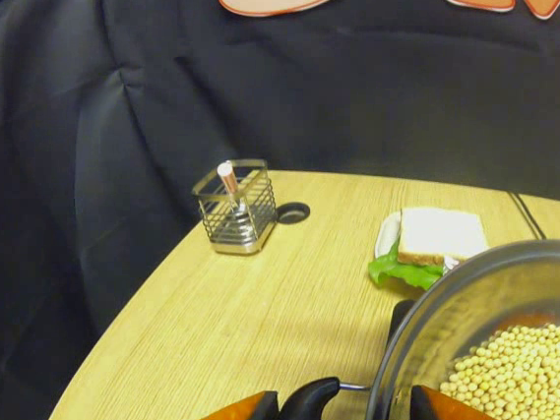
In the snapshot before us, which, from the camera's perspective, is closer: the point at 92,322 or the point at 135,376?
the point at 135,376

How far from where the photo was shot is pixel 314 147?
2.016 feet

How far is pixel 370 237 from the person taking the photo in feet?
1.373

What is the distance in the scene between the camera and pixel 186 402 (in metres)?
0.245

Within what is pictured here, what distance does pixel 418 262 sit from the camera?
30.1 cm

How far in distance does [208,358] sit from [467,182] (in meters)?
0.537

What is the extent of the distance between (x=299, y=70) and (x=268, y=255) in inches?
14.82

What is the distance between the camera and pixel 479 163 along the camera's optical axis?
1.573 feet

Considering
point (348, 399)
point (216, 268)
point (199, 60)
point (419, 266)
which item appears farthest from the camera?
point (199, 60)

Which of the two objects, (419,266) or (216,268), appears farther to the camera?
(216,268)

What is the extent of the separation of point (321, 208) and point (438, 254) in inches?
9.54

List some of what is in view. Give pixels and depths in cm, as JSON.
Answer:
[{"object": "pot", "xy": [551, 294], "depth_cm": 16.6}]

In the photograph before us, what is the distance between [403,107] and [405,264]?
1.095 ft

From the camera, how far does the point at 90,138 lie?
586 mm

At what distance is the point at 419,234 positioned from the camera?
1.071 ft

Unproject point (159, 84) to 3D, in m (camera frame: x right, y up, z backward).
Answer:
(-0.279, 0.329, -0.626)

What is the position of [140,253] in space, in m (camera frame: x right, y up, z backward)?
(-0.372, -0.114, -0.766)

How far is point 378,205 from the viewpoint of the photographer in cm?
48.8
